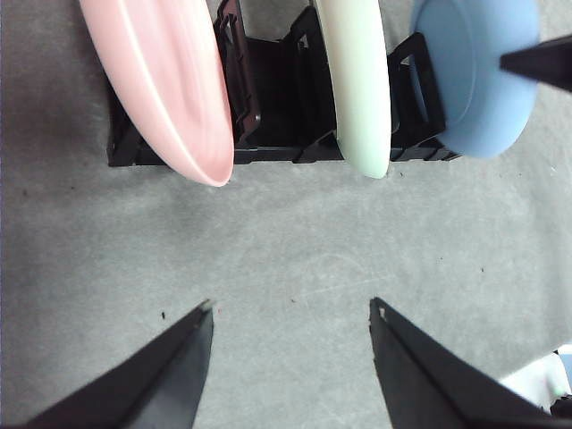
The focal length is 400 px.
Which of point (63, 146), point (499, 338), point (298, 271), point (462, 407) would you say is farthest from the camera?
point (499, 338)

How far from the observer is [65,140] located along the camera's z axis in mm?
286

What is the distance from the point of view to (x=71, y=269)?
271 mm

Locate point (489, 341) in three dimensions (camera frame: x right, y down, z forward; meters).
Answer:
(0.231, 0.149, 0.480)

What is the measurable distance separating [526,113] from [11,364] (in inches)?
16.44

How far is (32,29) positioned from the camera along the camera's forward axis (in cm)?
29.0

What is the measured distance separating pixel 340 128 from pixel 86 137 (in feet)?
0.60

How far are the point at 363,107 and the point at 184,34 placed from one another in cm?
14.0

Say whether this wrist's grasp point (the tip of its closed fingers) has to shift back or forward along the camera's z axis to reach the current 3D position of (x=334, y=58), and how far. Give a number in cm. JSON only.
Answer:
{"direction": "forward", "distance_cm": 14.0}

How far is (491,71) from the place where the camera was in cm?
33.1

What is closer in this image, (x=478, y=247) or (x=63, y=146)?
(x=63, y=146)

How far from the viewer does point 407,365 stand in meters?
0.09

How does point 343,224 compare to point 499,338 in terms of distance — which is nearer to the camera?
point 343,224

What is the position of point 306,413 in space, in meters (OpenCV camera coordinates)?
(0.011, 0.165, 0.338)

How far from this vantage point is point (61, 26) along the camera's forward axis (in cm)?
30.1

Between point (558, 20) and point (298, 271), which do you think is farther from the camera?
point (558, 20)

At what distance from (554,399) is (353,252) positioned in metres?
0.37

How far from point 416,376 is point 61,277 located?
0.25 meters

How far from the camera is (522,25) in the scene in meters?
0.31

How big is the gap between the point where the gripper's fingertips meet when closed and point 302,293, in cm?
24.0

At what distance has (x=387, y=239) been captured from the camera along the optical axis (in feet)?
1.40

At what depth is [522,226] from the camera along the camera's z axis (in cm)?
56.8

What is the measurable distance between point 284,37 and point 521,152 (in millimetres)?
425

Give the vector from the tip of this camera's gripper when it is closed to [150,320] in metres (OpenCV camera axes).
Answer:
(-0.102, 0.046, 0.167)

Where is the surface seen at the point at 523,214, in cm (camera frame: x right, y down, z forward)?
(32.6, 0.0, 57.7)

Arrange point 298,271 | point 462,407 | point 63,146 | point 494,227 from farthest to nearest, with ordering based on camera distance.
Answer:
point 494,227, point 298,271, point 63,146, point 462,407

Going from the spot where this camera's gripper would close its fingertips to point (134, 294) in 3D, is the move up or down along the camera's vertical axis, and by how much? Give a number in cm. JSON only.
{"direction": "down", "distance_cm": 2.7}
